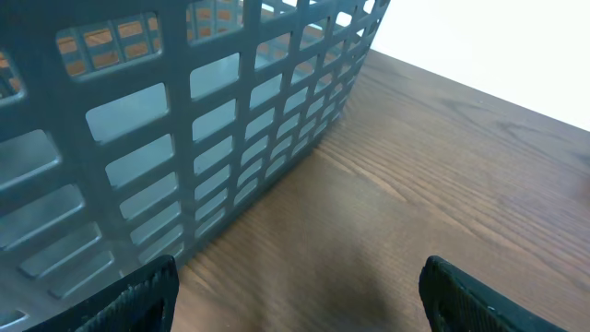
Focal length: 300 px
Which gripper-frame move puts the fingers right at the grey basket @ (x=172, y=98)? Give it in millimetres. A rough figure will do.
44mm to the left, 47mm up and 36mm forward

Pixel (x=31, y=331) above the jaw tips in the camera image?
no

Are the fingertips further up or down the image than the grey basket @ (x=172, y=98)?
down

